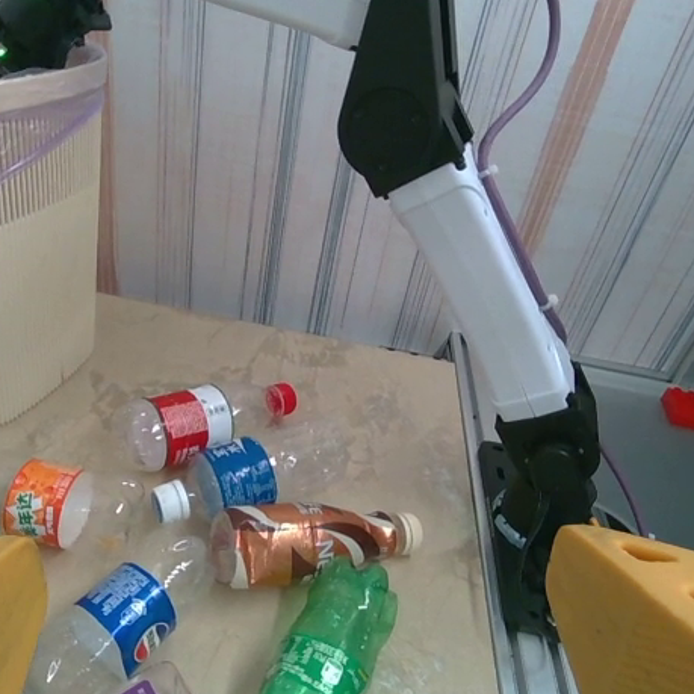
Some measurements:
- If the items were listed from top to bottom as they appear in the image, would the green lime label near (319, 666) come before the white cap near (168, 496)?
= no
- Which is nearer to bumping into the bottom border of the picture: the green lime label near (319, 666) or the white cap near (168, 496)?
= the green lime label
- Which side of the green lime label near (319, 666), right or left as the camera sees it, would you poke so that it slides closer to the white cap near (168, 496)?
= right
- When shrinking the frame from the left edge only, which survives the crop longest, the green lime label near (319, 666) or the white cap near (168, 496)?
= the green lime label
